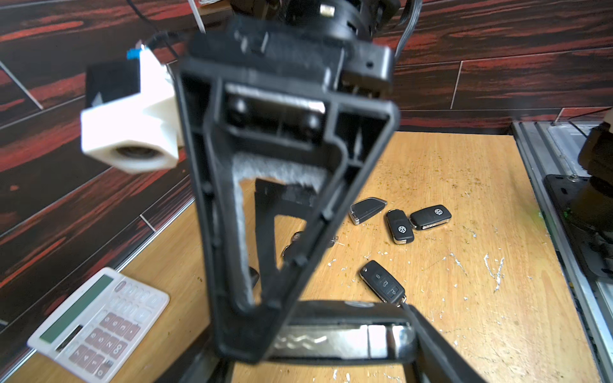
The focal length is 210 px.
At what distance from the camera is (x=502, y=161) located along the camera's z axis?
1.484ft

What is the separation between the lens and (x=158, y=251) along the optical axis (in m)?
0.44

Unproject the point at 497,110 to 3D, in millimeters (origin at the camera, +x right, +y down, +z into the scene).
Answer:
(445, -190, 521)

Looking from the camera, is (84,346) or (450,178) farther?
(450,178)

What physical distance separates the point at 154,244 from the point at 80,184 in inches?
6.27

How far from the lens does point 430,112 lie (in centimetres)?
58.3

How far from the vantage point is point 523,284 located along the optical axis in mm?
289

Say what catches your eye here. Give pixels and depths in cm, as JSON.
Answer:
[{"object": "key", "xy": [348, 334], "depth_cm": 7.3}]

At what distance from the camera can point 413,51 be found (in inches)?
20.33

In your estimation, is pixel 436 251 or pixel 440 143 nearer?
pixel 436 251

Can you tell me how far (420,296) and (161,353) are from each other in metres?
0.37

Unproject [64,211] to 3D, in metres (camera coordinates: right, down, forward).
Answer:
(-0.436, 0.028, 0.374)

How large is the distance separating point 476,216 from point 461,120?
0.31 meters

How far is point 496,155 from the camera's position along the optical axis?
0.47m

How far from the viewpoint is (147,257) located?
1.423 ft

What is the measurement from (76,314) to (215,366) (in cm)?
45.1

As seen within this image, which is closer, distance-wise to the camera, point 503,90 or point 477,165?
point 477,165

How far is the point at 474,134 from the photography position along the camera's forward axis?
1.876 ft
